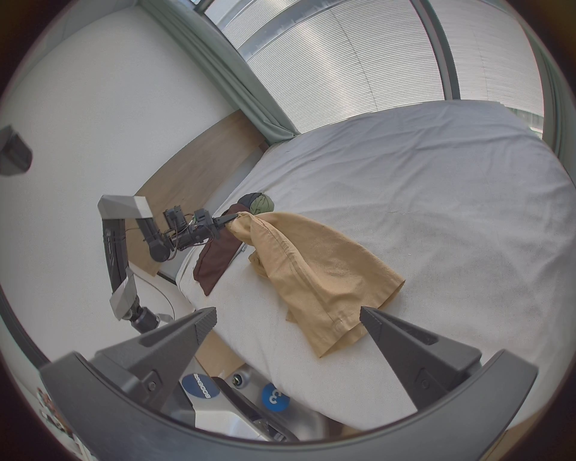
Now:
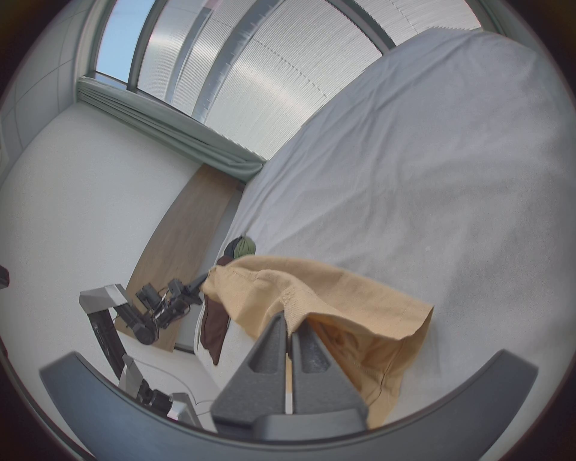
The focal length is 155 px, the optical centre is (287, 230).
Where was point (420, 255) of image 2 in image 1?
[403, 256]
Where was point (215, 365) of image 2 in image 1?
[206, 295]
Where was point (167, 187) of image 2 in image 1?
[197, 119]
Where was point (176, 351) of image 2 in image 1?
[158, 277]
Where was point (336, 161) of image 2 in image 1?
[370, 172]
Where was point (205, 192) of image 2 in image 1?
[231, 137]
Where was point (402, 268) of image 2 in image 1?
[390, 259]
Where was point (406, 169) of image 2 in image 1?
[416, 204]
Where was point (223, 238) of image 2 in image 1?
[234, 186]
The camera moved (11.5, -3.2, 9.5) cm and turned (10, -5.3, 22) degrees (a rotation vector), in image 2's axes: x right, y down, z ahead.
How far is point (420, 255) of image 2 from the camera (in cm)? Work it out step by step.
In image 1: (403, 256)
Lens distortion: too large to triangulate
Estimated depth ≈ 15.1 cm
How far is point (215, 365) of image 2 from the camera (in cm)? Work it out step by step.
In image 1: (206, 295)
Lens distortion: too large to triangulate
Estimated depth ≈ 40.9 cm
